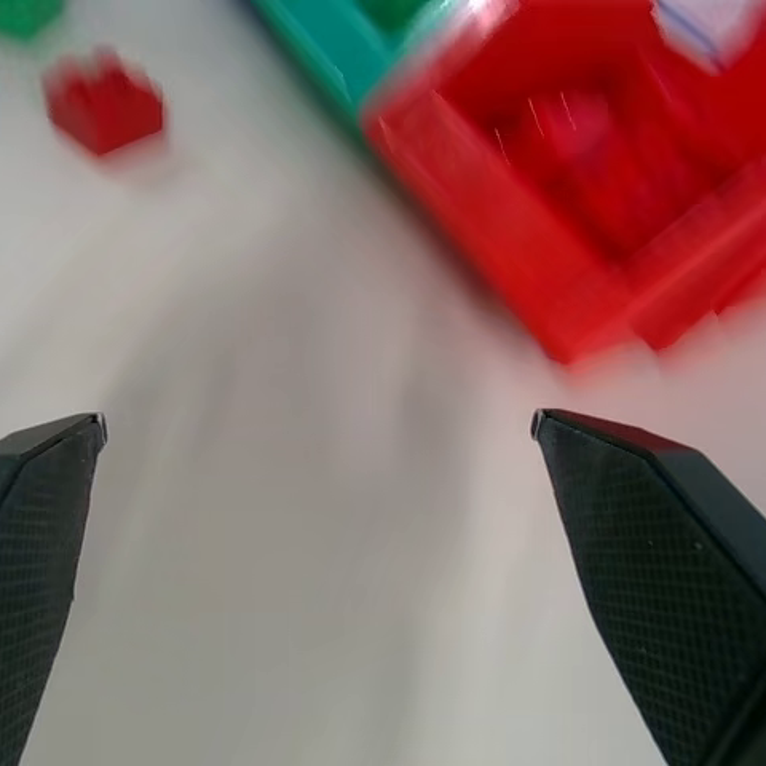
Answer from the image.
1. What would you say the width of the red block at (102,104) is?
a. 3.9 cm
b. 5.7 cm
a
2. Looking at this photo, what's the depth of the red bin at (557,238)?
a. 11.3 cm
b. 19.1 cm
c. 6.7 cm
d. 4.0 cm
b
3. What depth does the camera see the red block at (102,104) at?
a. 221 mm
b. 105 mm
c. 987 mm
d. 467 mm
a
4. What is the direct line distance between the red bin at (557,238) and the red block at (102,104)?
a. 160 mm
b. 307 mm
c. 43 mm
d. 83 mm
a
